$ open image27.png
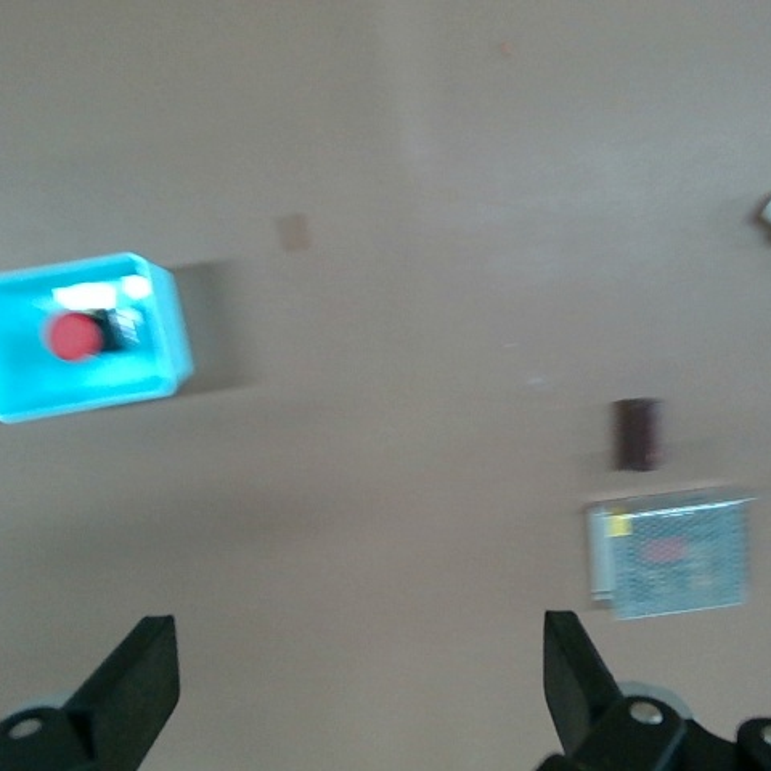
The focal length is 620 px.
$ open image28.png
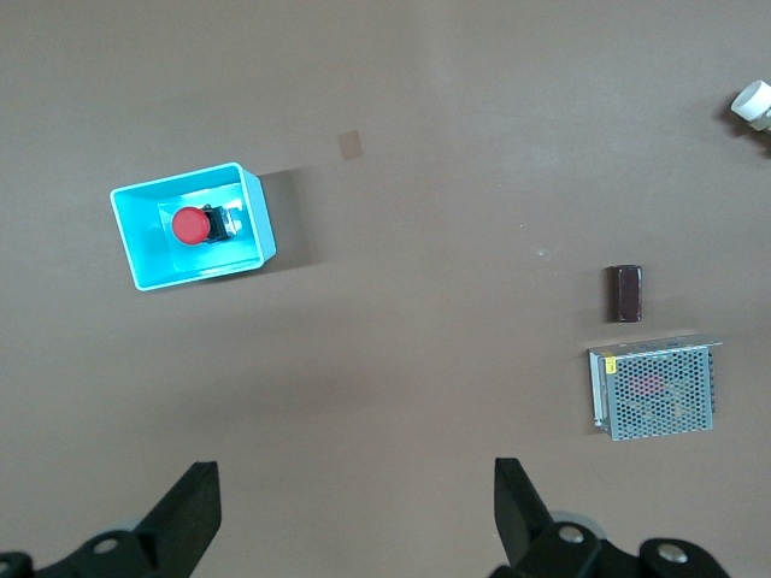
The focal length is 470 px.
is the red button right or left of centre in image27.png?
left

